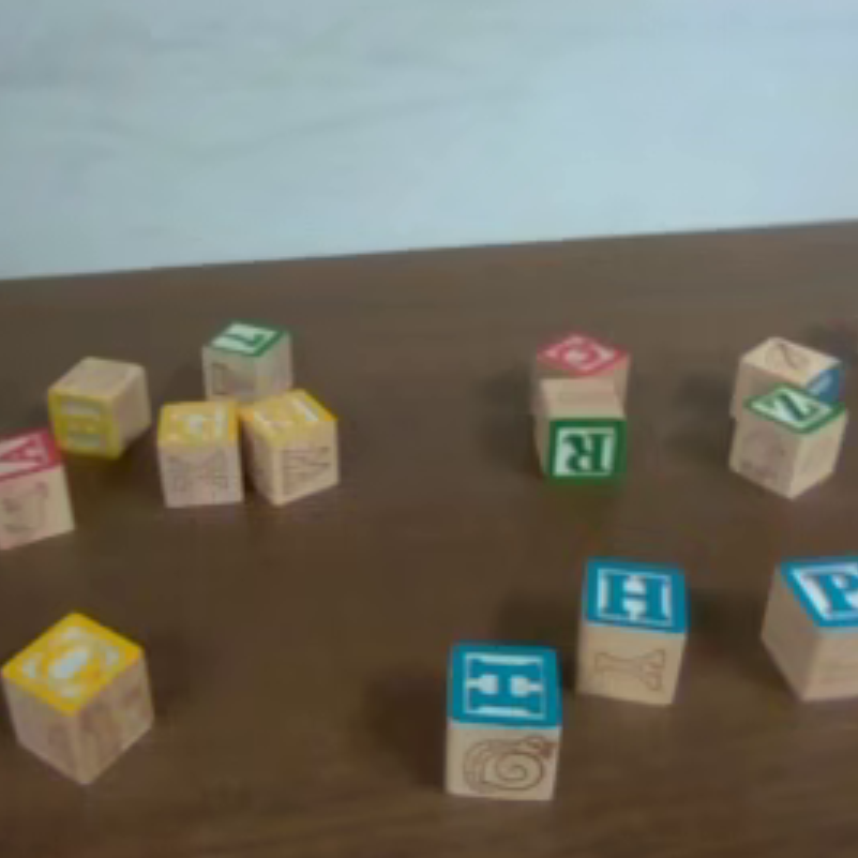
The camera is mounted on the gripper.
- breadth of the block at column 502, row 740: 30 mm
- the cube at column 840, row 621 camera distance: 309 mm
